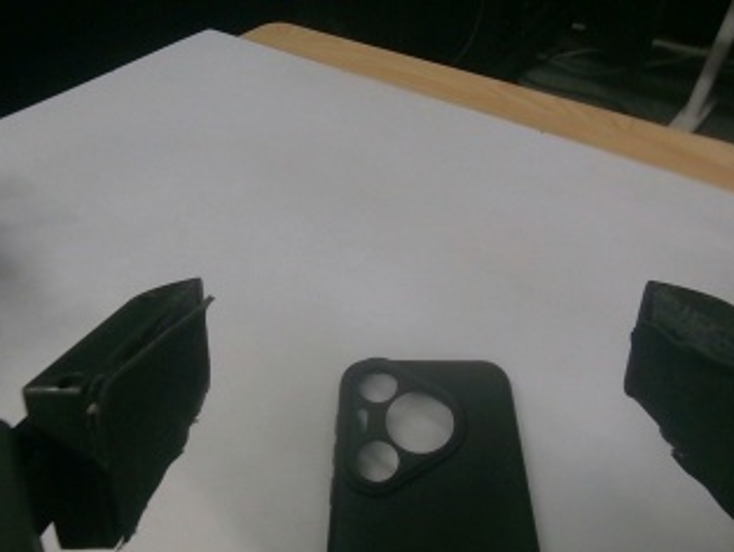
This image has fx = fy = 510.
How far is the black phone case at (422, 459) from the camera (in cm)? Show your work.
True size ≈ 7.5 cm
Edge pixels: (335, 459), (522, 459)
Size in pixels = 522 − 335 = 187 px
Depth = focal length × true size ÷ size in pixels = 510 × 7.5 ÷ 187 = 20.5 cm
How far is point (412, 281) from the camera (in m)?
0.29
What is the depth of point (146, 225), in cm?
33.6
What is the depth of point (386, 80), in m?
0.50
